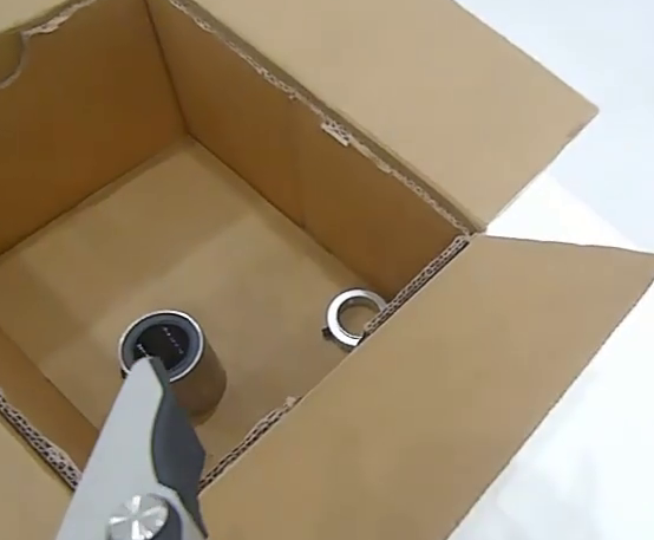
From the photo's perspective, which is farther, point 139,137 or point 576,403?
point 139,137

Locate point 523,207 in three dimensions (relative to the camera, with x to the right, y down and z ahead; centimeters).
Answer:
(17.8, -6.0, 52.2)

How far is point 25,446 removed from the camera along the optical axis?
0.273 metres

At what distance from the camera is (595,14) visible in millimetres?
1737

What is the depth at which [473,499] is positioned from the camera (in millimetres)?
172

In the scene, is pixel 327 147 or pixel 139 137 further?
pixel 139 137

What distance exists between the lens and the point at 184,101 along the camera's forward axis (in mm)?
516

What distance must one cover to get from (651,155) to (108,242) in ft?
4.614

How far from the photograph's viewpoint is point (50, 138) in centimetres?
47.0

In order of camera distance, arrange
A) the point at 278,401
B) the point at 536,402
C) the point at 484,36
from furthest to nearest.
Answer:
the point at 278,401, the point at 484,36, the point at 536,402

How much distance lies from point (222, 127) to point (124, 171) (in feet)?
0.332

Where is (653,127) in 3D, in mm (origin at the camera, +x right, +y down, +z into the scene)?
(895, -416, 1476)

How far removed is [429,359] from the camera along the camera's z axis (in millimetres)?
245

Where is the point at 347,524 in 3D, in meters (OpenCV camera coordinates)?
(0.004, 0.089, 0.194)

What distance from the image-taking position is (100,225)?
20.21 inches

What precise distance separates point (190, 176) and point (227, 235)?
0.225 ft

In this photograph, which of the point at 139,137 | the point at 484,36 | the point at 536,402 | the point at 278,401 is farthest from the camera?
the point at 139,137

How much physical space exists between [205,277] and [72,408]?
13.2 centimetres

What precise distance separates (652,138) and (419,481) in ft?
5.205

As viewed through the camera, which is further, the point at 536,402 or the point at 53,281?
the point at 53,281

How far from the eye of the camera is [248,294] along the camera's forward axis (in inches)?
18.81

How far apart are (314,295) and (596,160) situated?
1.211 metres

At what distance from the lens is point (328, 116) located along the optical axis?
368 mm
